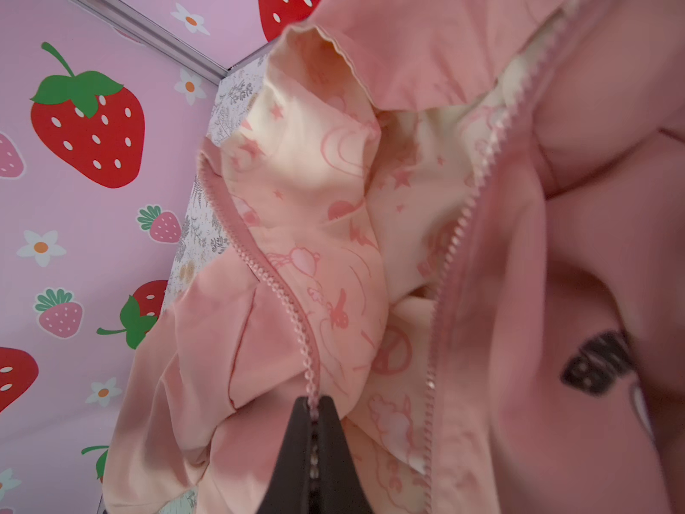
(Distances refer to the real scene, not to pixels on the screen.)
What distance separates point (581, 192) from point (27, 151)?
707 millimetres

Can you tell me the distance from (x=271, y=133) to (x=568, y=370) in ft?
0.506

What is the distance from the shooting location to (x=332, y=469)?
0.066 metres

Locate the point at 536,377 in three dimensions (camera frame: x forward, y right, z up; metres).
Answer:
(0.097, 0.060, -0.035)

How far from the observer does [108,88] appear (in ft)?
1.588

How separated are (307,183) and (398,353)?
0.362 ft

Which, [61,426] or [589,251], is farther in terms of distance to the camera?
[61,426]

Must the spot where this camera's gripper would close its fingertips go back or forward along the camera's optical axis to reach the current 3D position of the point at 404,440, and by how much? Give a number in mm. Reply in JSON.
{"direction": "forward", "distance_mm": 62}

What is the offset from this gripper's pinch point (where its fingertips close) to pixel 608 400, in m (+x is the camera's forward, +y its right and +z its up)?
(-0.005, 0.085, 0.011)

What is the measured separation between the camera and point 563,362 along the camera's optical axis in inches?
3.90

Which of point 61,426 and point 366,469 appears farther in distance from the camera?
point 61,426

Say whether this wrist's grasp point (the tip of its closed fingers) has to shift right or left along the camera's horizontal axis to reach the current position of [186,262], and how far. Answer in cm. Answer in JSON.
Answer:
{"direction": "left", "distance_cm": 28.2}

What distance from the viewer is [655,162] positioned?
0.101m

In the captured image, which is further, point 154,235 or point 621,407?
point 154,235

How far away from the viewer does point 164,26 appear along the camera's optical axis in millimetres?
491

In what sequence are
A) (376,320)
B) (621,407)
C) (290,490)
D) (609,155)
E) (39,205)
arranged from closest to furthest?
(290,490) → (621,407) → (609,155) → (376,320) → (39,205)

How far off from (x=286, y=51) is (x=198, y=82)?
1.880 ft

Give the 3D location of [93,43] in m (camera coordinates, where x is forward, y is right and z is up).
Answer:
(0.458, -0.439, 0.352)

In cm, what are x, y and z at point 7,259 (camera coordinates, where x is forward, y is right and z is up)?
(43.9, -57.6, -0.4)

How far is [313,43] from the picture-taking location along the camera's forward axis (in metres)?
0.153

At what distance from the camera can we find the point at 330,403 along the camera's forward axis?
0.289 feet

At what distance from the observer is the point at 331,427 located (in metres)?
0.078

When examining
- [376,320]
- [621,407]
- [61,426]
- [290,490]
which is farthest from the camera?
[61,426]

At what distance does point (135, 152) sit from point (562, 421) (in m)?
0.693

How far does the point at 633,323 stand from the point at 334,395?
10.1cm

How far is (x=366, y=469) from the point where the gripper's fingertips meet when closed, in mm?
98

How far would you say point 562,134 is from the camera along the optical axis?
0.108 meters
